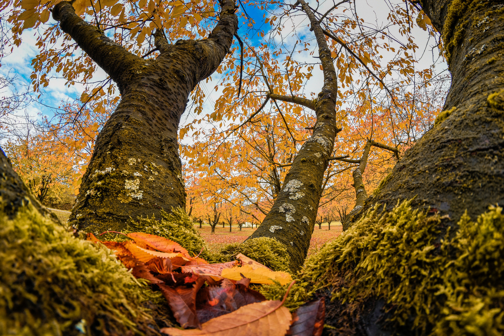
- Camera-to-brown dry leaf near 256,275 range? Round it.
- Around 33 cm
- Which is nearer to the camera, would you say: the red leaf on ground near 224,300 or the spot at 260,277?
- The red leaf on ground near 224,300
- Next, the distance between the red leaf on ground near 224,300 and the brown dry leaf near 256,275. Round it.
- Around 6 cm
- What's the depth of the spot at 500,257 in this frame? Round it.
- Around 20 cm
- Estimate how far from the lens the spot at 503,222 is. Round it.
- Around 21 cm
